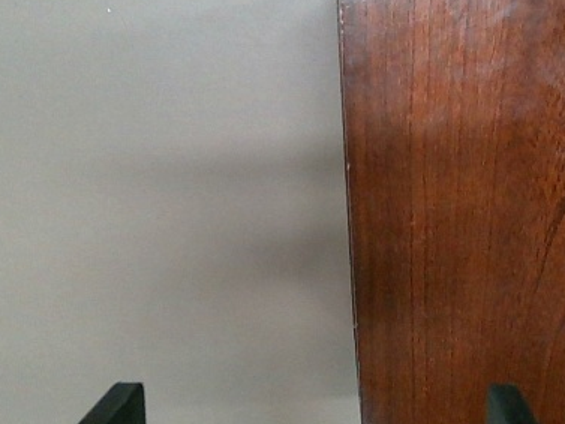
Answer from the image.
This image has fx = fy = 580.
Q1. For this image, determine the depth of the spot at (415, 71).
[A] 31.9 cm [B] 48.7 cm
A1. [A]

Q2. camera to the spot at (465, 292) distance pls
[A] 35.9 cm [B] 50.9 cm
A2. [A]

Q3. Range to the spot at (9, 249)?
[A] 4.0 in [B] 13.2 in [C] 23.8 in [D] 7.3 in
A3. [C]

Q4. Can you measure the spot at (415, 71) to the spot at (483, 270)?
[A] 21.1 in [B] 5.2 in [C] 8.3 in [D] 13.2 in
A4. [B]

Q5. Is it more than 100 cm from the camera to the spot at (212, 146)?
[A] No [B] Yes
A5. [A]

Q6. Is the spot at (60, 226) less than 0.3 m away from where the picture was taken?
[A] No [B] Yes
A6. [A]

